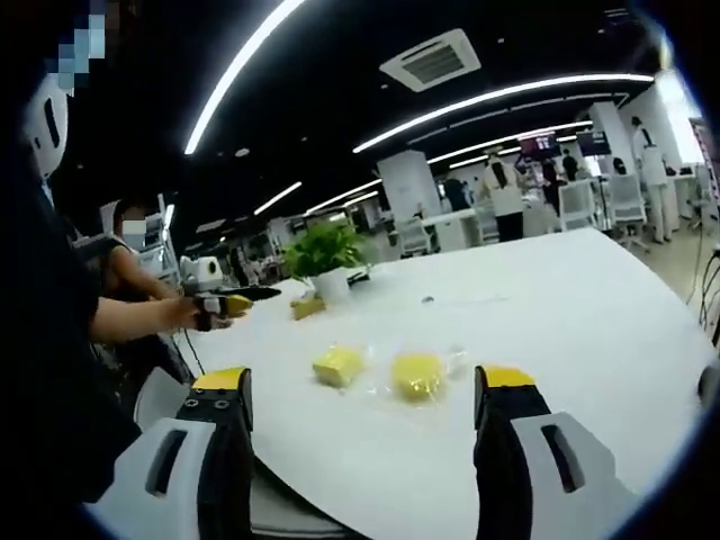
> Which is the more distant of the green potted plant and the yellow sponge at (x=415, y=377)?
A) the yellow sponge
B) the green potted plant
B) the green potted plant
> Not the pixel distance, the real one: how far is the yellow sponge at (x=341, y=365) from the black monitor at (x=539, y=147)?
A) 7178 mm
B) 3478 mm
B) 3478 mm
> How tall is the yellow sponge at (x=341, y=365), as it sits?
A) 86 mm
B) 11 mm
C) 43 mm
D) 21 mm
C) 43 mm
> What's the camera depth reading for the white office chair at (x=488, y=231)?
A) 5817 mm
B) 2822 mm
B) 2822 mm
